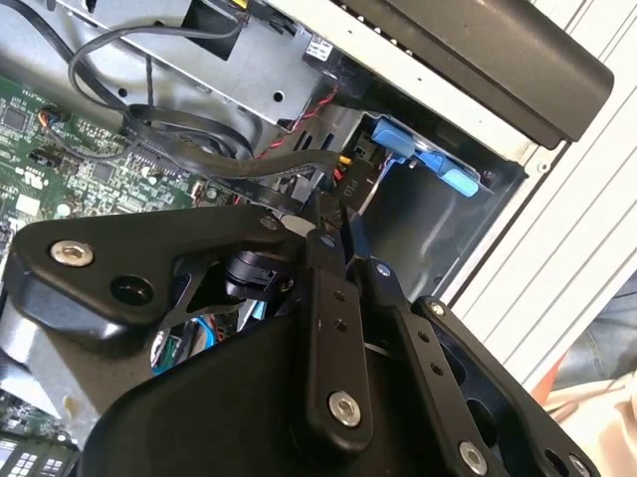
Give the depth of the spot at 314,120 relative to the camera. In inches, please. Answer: about 8.2 inches
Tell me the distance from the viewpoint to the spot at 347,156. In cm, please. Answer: about 15.6 centimeters
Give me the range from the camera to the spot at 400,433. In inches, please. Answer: about 2.9 inches
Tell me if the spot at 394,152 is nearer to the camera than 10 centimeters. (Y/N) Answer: N
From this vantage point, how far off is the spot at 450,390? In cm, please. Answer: about 7.8 centimeters
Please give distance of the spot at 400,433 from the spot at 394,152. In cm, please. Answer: about 11.0 centimeters
